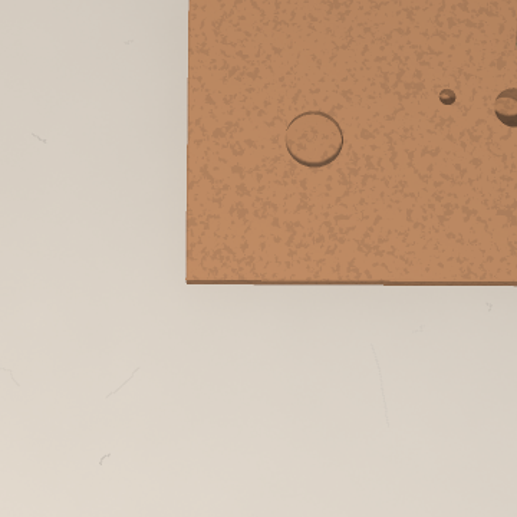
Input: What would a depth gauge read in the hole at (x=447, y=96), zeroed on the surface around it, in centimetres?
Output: approximately 0.5 centimeters
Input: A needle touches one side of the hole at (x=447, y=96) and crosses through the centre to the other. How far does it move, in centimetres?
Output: approximately 0.4 centimeters
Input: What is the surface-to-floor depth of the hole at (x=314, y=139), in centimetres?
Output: approximately 0.3 centimeters
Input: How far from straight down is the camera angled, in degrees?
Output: approximately 9 degrees
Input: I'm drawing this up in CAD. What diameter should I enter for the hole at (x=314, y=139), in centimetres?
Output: approximately 1.5 centimeters
